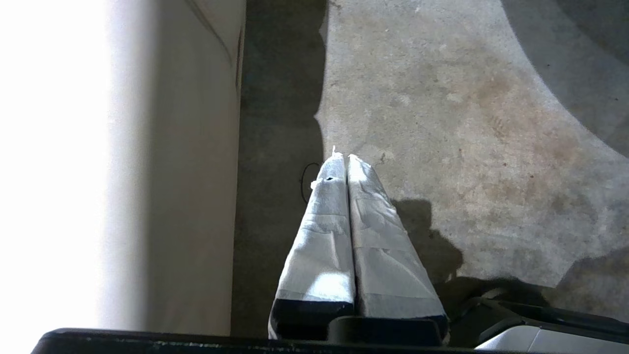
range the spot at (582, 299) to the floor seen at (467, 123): 40.0 centimeters.
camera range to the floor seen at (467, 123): 59.3 centimeters.
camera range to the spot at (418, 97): 59.1 centimeters.
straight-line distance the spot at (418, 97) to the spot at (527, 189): 26.9 centimeters.
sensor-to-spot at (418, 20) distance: 58.9 centimeters.
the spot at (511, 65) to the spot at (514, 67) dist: 0.7 centimeters.
